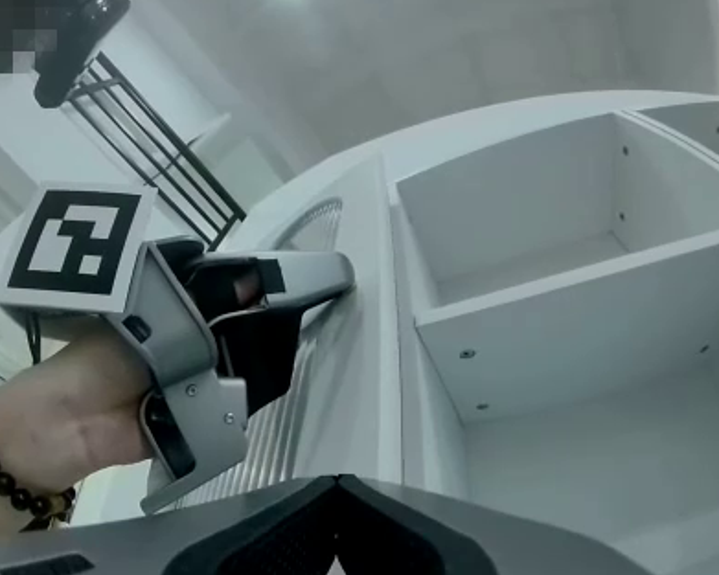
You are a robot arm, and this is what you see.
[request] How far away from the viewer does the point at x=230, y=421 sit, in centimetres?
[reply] 11.4
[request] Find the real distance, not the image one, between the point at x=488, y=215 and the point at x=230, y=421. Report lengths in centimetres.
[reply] 51.7
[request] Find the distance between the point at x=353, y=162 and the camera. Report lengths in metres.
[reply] 1.684
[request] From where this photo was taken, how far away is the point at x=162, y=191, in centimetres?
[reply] 169.3
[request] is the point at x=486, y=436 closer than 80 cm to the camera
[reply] Yes.
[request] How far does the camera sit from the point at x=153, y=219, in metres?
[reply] 1.384
